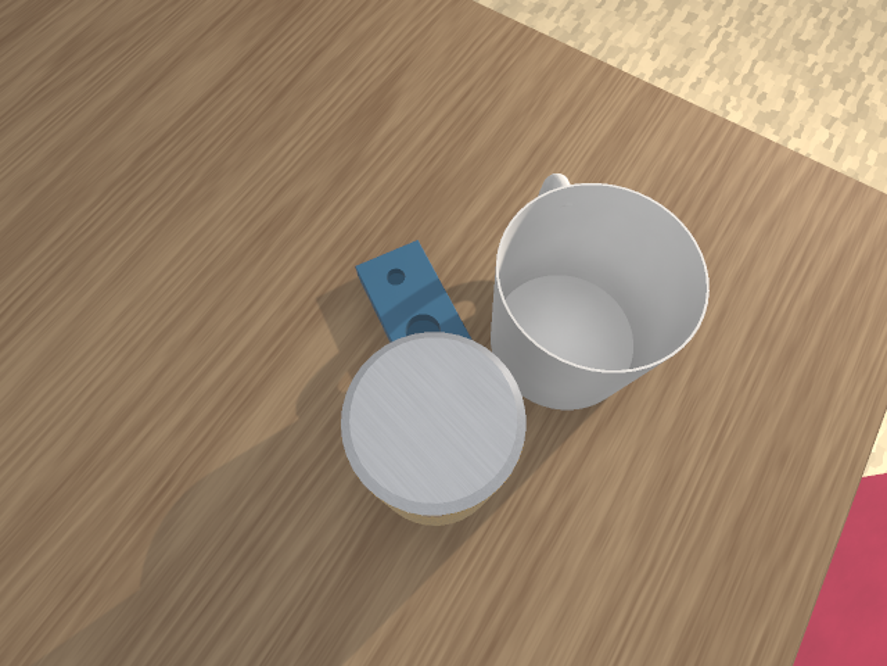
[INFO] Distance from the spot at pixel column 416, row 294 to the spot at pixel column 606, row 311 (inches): 4.7
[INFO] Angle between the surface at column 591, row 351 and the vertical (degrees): 90
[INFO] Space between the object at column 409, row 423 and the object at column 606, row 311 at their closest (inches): 0.8
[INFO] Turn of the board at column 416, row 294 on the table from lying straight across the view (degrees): 64
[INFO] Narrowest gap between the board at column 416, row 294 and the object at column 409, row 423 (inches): 0.6
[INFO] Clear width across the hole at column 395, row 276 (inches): 0.5
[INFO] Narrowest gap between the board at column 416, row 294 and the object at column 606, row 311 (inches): 0.5
